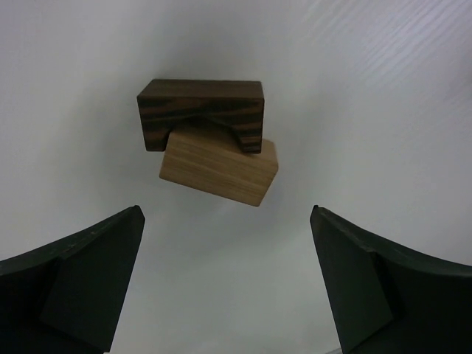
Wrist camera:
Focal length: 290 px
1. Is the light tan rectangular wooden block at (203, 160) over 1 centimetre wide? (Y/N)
Y
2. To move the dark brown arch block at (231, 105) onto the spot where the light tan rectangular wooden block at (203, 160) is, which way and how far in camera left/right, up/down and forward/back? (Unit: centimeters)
left by 1.5 centimetres, down by 2.5 centimetres and forward by 1.6 centimetres
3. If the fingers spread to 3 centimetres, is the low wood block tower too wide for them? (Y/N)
Y
